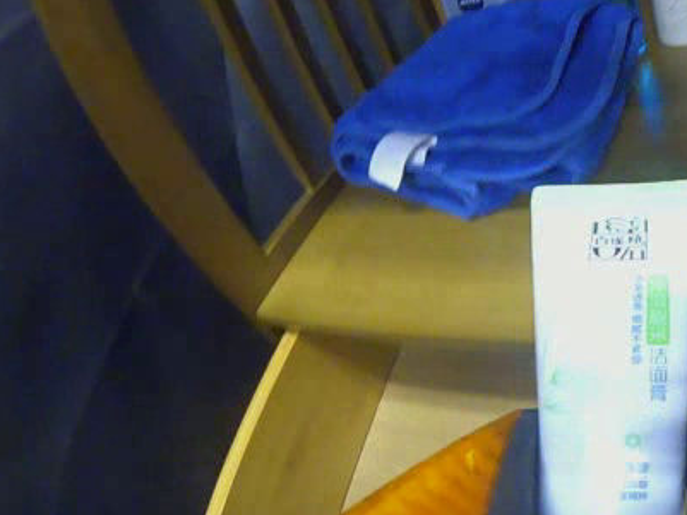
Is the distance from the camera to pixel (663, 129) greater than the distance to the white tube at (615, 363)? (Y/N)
Y
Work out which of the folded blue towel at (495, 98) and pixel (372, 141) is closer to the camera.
folded blue towel at (495, 98)
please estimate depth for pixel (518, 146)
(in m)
0.283
